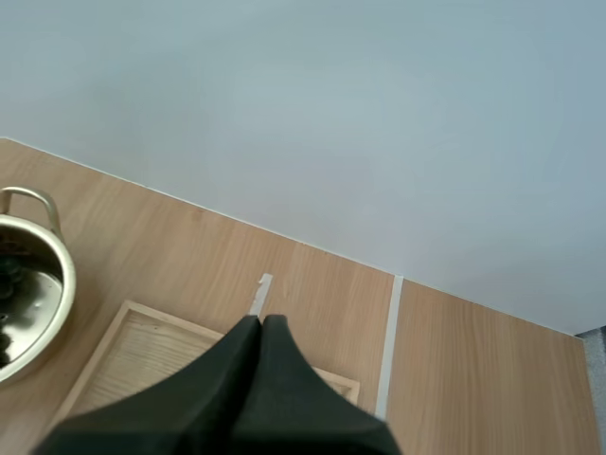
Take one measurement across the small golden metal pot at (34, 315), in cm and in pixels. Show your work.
Actual size ≈ 15.3 cm
Edges: (37, 191), (37, 359)
Size in pixels = 359 - 191 = 168 px
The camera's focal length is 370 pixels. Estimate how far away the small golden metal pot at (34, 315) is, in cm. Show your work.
Distance from the camera = focal length × actual size / size in pixels = 370 × 15.3 / 168 = 33.7 cm
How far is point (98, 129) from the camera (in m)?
0.402
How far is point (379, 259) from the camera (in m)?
0.467
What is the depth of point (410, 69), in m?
0.252
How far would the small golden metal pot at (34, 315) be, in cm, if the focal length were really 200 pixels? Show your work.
Distance from the camera = focal length × actual size / size in pixels = 200 × 15.3 / 168 = 18.2 cm
